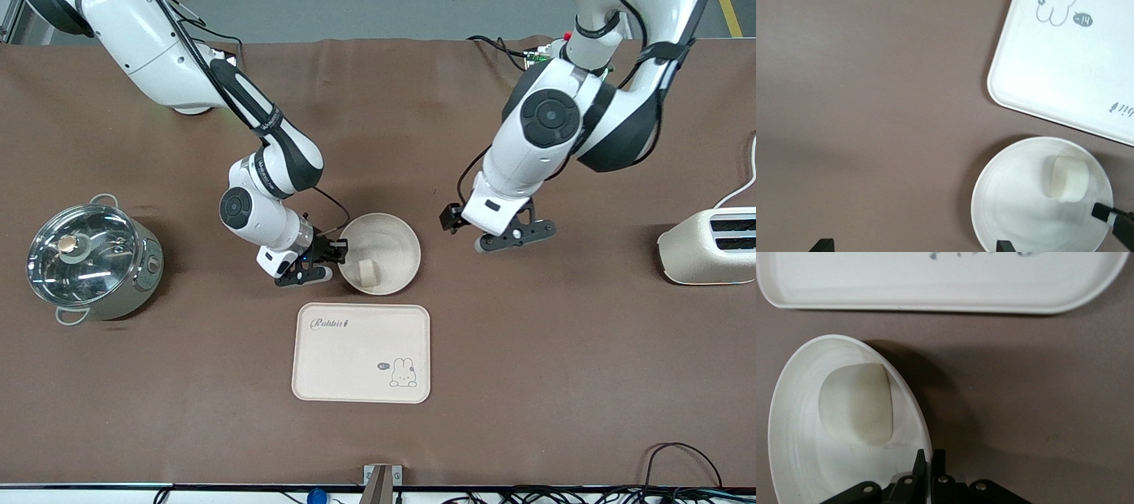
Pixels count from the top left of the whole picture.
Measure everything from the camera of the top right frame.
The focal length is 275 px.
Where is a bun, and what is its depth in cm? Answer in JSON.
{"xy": [1069, 177], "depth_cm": 37.9}
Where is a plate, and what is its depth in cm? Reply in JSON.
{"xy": [1022, 207], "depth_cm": 42.4}
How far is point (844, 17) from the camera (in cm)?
35.5
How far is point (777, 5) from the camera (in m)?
0.348
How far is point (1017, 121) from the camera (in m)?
0.397
